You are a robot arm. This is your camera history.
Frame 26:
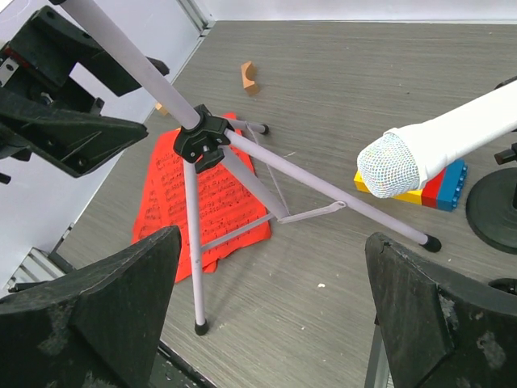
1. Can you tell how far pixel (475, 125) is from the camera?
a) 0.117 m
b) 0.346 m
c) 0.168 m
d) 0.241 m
d
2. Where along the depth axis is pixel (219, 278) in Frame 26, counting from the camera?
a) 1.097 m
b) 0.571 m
b
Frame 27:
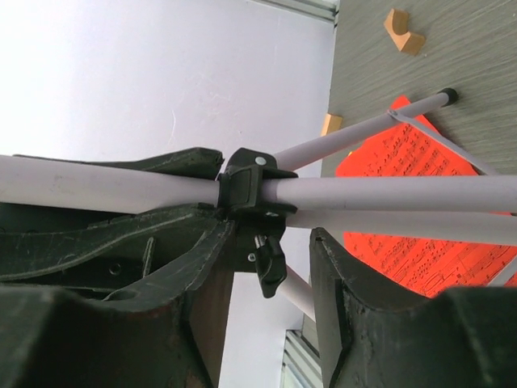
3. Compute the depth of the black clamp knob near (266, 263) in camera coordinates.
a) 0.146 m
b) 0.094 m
a
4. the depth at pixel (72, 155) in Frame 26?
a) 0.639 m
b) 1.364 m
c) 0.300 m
c
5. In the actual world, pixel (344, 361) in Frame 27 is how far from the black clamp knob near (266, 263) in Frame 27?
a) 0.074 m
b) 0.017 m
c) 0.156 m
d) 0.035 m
a
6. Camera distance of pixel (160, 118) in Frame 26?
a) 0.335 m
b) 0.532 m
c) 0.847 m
c
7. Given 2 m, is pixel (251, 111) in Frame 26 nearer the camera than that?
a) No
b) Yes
b
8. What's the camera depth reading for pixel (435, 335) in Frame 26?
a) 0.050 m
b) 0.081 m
b
